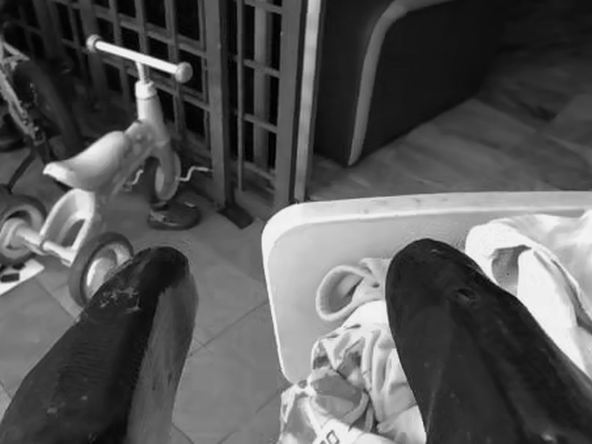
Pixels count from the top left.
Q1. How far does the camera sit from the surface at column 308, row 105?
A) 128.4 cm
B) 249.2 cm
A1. A)

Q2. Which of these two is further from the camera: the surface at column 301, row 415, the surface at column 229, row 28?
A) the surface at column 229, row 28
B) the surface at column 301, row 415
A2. A)

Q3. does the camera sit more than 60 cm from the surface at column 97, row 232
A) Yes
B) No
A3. A)

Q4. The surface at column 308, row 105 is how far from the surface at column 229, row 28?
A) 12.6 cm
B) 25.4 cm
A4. B)

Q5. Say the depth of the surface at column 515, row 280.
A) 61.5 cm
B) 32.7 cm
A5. B)

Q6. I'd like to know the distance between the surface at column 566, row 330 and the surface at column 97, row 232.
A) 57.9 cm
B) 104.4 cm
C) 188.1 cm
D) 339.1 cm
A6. B)

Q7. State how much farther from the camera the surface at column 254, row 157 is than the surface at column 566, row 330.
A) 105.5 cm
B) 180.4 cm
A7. A)

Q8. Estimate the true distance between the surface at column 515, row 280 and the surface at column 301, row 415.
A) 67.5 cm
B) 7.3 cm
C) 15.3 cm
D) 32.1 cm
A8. C)

